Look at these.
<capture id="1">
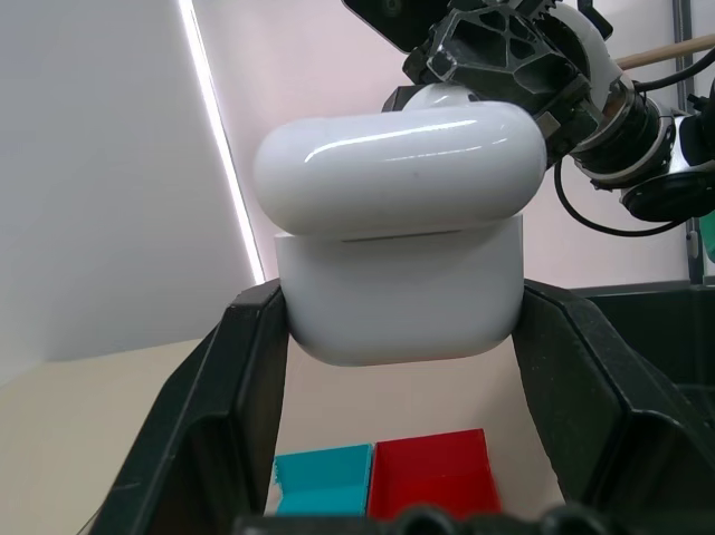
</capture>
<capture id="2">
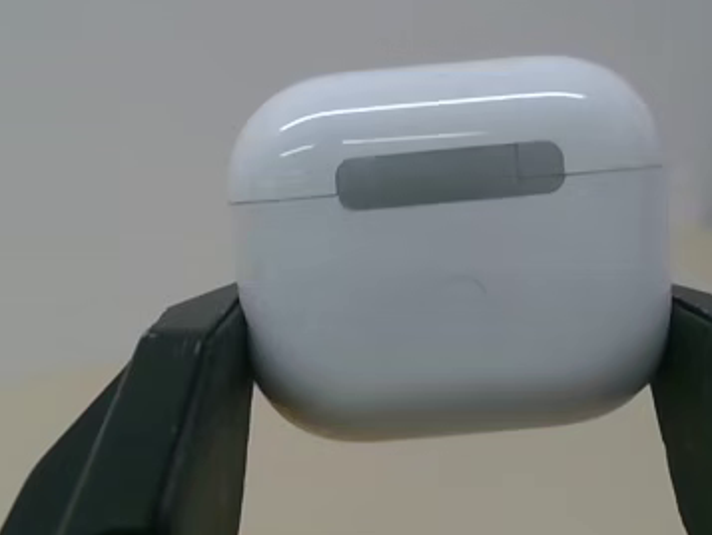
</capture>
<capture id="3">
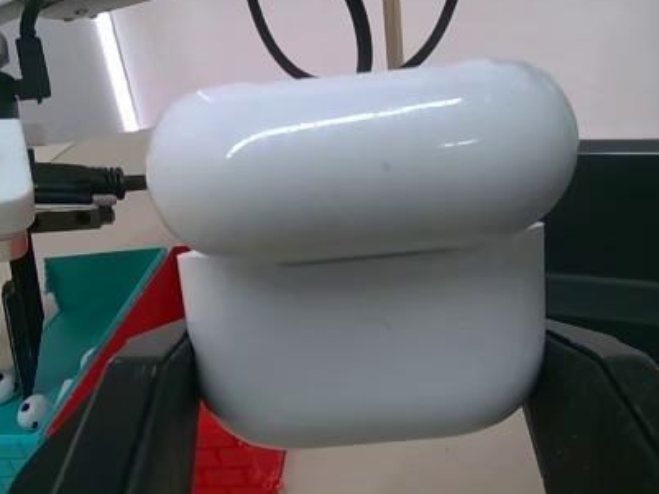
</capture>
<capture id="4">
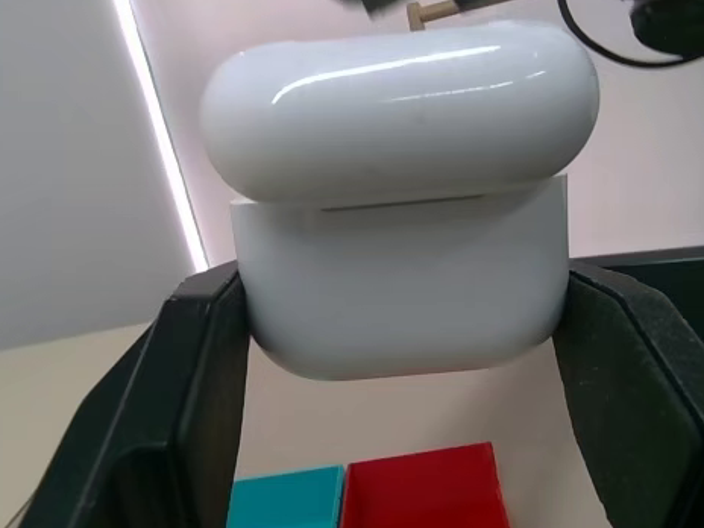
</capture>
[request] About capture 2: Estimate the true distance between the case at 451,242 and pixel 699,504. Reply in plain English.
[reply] ~3.8 centimeters
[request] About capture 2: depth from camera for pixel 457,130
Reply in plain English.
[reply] It's roughly 8.5 centimeters from the lens.
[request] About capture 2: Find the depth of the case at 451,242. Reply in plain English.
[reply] Estimated at 8.5 centimeters.
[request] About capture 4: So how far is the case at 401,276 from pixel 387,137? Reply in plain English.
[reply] About 2.1 centimeters.
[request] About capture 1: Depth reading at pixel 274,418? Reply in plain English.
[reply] 8.4 centimeters, roughly.
